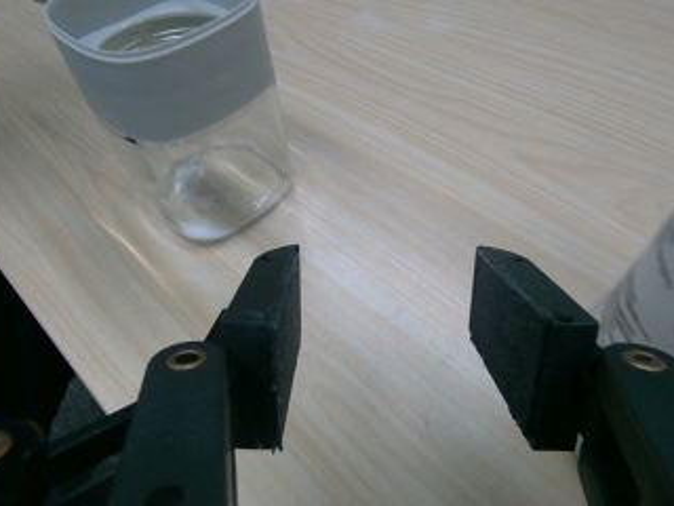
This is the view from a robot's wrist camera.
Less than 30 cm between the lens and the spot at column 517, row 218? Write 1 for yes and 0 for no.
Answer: 1
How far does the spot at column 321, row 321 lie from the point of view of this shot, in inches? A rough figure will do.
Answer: about 8 in
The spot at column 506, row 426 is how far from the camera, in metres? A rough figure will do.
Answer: about 0.17 m
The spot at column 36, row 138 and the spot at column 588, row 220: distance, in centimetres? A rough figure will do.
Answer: about 34 cm
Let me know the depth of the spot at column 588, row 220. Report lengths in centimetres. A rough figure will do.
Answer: about 23 cm
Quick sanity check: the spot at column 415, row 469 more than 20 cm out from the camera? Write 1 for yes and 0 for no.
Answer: 0
